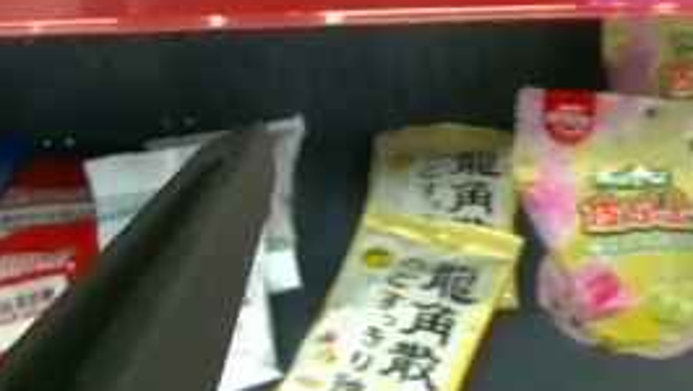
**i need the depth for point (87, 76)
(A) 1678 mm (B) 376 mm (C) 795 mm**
C

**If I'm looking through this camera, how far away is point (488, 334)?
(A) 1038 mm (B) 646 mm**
B

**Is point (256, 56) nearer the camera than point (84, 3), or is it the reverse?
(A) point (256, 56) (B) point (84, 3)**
B

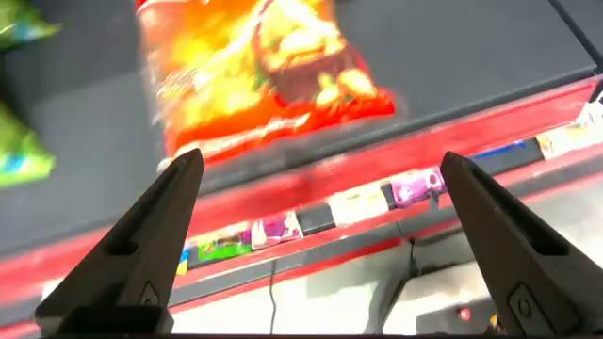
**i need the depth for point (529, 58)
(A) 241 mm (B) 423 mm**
A

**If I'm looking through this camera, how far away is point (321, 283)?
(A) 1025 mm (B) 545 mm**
A

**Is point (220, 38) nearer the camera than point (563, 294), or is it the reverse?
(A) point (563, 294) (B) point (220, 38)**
A

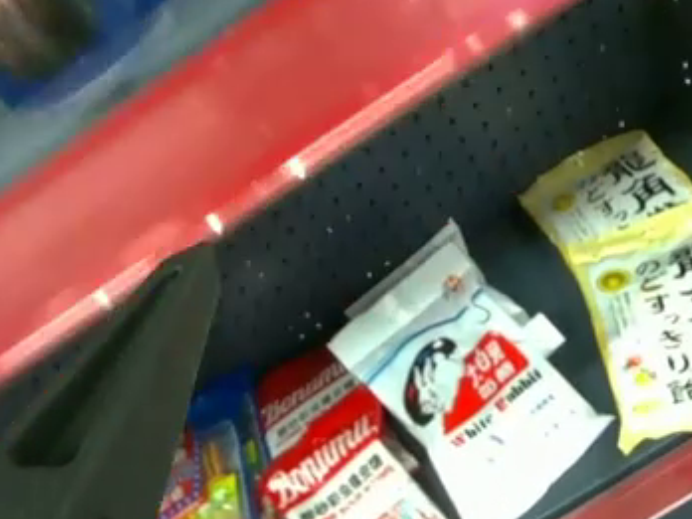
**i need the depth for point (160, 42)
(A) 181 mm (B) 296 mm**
A

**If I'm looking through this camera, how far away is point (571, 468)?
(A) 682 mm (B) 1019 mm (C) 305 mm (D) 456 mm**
D

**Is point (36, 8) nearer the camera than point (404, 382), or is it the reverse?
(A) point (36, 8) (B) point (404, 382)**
A

